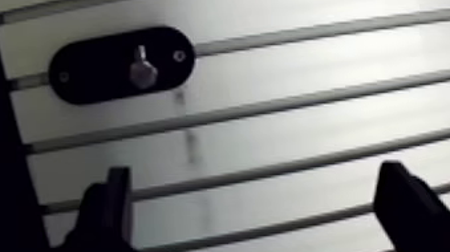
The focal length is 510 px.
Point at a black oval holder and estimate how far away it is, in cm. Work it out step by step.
Pixel: (122, 65)
Opposite edges: (48, 79), (194, 52)
Size in the image = √((194 - 48)² + (79 - 52)²) = 148 px
True size ≈ 10.5 cm
Depth = focal length × true size / size in the image = 510 × 10.5 / 148 = 36.2 cm
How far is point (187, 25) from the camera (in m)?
0.361
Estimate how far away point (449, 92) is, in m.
0.378
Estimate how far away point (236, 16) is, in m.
0.361
